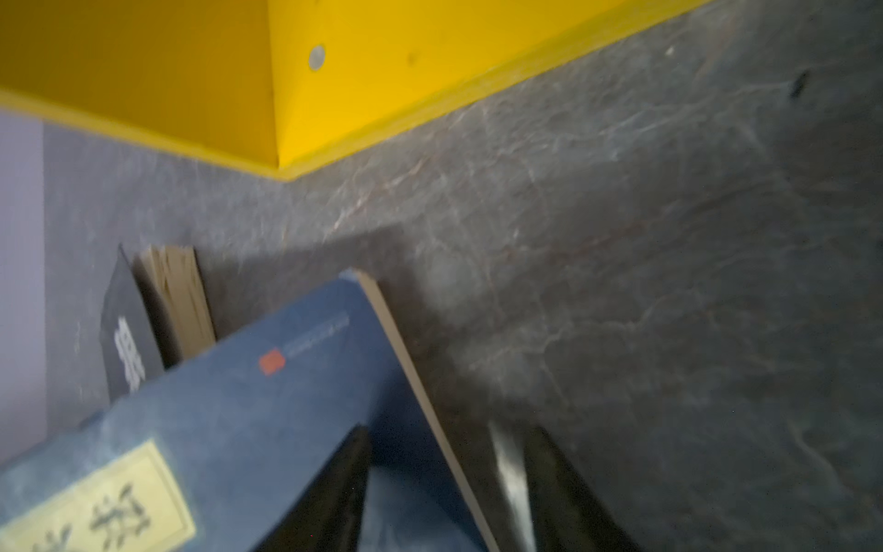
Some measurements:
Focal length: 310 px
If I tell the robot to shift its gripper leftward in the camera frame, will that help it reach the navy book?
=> yes
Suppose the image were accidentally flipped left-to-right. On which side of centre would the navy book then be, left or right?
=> right
